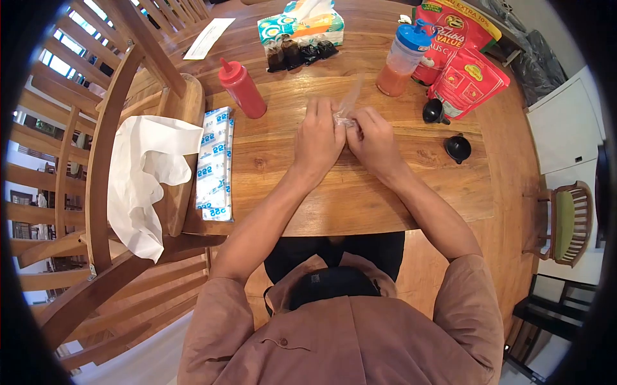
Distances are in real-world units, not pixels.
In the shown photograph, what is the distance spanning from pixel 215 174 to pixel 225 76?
18.5 cm

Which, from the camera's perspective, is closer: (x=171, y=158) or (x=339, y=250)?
(x=171, y=158)

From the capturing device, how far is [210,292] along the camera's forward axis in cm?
25.1

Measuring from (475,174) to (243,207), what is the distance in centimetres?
52.4

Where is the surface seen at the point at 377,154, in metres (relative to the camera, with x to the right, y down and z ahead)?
(0.107, -0.056, 0.297)

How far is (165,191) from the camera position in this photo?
1.081 ft

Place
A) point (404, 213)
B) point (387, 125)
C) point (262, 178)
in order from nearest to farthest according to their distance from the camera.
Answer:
point (387, 125) → point (404, 213) → point (262, 178)

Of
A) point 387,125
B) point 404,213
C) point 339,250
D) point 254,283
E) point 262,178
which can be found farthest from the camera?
point 254,283

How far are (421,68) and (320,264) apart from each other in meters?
0.54

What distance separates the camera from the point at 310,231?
359 millimetres

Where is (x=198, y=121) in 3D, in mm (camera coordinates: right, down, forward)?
(-234, -147, 355)

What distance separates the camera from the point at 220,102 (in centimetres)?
40.7

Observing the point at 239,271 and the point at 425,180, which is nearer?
the point at 239,271

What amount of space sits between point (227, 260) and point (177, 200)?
0.549 ft

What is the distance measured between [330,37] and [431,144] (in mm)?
337

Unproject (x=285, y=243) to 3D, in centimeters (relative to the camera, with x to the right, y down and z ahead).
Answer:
(-6.8, 15.4, 56.4)

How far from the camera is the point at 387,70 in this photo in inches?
12.82

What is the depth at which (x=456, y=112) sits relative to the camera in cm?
32.5

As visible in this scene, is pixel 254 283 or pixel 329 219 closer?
pixel 329 219

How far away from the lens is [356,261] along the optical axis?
0.48 m

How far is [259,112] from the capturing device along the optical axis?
0.39 m

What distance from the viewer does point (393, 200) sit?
0.35m

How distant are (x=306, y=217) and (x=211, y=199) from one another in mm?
183
